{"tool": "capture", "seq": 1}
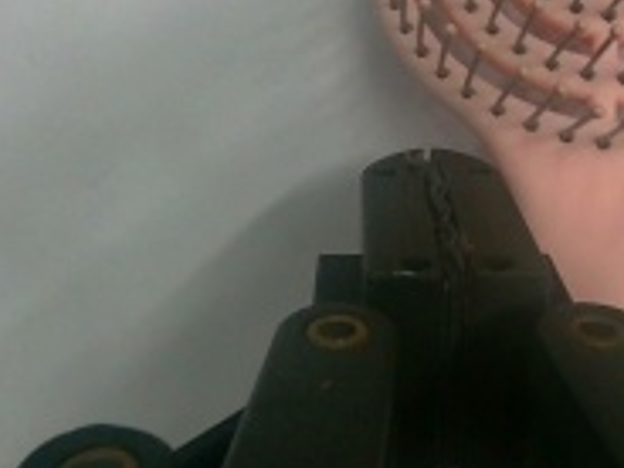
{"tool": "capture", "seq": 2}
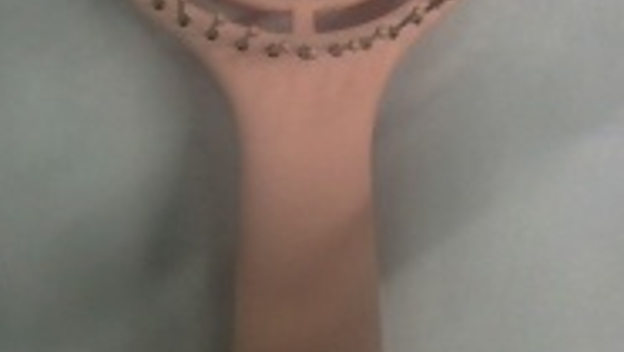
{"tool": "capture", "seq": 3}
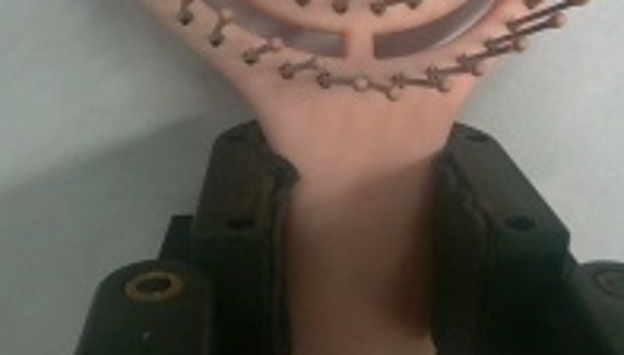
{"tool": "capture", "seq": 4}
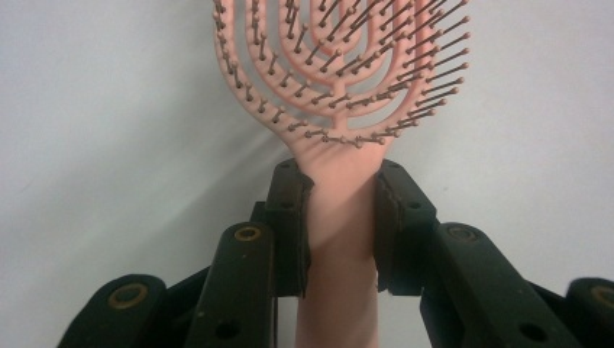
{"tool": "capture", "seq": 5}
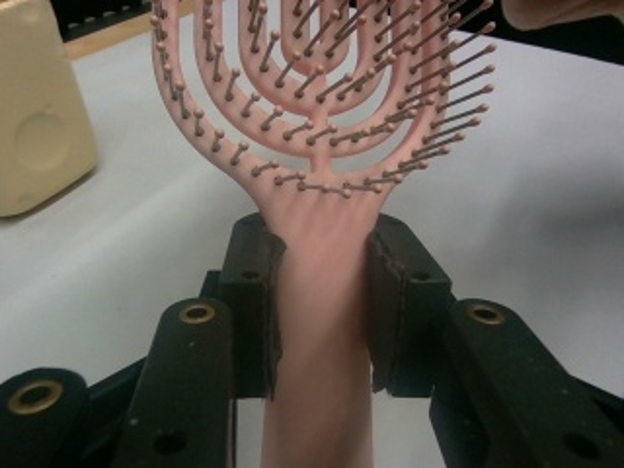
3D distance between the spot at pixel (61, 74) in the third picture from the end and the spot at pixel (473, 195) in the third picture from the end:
0.062 meters
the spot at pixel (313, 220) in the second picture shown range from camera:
0.106 meters
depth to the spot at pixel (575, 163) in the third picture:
0.114 meters
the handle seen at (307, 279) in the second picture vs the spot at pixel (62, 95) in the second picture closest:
the handle seen at (307, 279) in the second picture
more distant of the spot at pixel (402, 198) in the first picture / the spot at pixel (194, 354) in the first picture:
the spot at pixel (194, 354) in the first picture
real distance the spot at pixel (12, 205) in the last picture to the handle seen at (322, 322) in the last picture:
0.224 meters
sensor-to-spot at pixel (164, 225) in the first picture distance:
0.123 meters
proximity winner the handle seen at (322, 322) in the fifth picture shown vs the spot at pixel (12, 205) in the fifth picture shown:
the handle seen at (322, 322) in the fifth picture shown
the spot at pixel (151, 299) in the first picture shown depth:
0.122 meters
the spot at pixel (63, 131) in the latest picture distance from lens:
0.236 meters
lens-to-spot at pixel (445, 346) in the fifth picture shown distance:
0.075 meters
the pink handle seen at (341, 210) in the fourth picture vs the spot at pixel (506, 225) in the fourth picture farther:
the spot at pixel (506, 225) in the fourth picture
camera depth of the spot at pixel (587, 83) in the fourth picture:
0.165 meters
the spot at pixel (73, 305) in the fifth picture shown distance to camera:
0.201 meters
